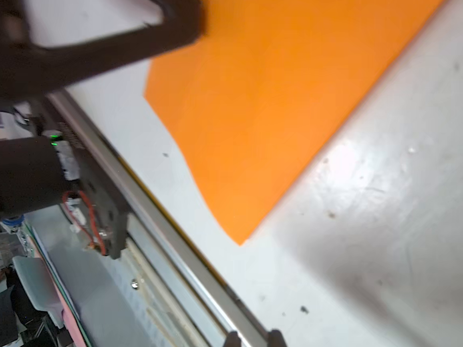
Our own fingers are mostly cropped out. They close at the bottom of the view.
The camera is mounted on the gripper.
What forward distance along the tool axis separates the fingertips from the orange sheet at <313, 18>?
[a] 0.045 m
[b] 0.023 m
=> [a]
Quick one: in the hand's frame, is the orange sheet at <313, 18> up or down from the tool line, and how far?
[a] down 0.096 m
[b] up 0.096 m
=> [b]
